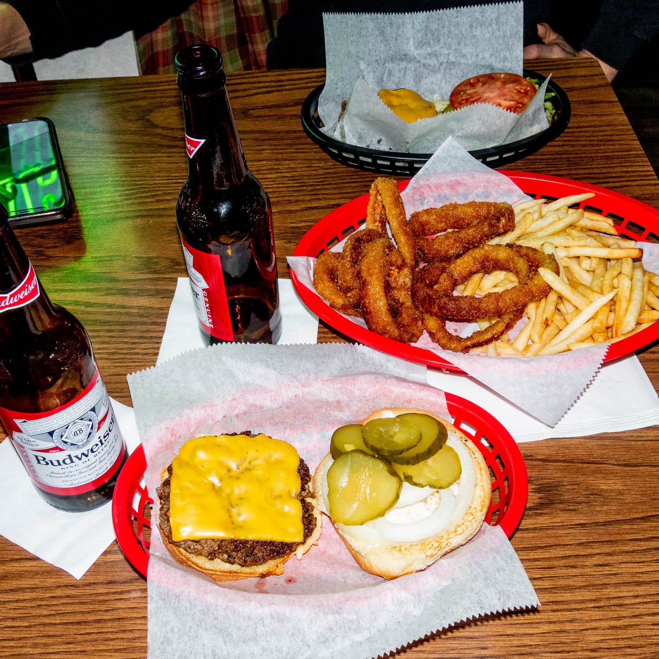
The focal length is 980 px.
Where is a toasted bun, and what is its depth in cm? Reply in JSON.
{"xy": [424, 547], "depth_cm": 57.1}
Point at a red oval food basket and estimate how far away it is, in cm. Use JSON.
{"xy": [461, 416], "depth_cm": 63.7}
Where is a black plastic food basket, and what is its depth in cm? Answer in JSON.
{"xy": [420, 159], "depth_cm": 82.8}
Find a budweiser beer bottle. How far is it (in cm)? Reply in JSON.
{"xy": [222, 214], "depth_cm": 63.9}
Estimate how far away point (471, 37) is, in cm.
96.0
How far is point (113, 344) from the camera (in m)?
0.73
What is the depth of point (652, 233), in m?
0.78
